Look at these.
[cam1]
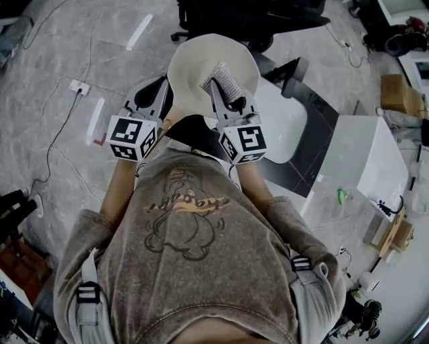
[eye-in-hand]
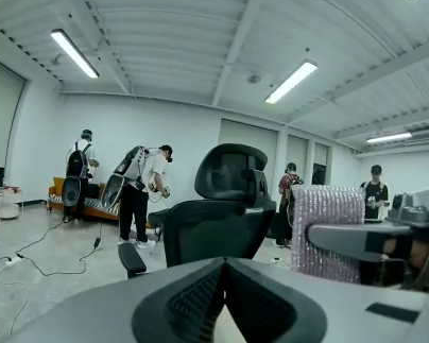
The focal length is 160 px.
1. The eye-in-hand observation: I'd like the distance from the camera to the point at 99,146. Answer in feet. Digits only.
10.4
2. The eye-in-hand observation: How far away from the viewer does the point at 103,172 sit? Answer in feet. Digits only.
10.4
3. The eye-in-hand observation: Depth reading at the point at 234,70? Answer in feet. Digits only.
7.9
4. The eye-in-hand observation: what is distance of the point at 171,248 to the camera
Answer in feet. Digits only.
1.3
